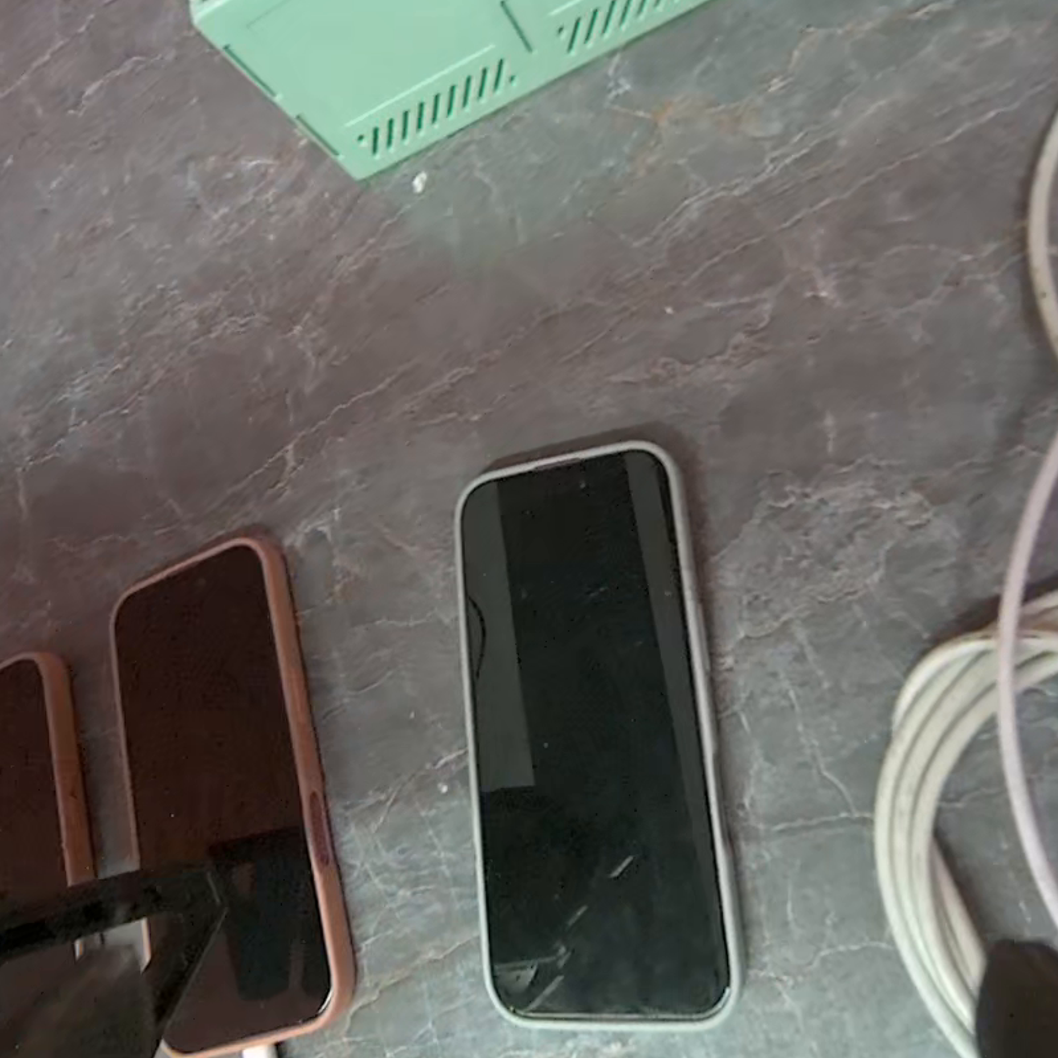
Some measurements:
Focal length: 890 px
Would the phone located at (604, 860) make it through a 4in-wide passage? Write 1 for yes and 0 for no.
1
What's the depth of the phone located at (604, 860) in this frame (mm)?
250mm.
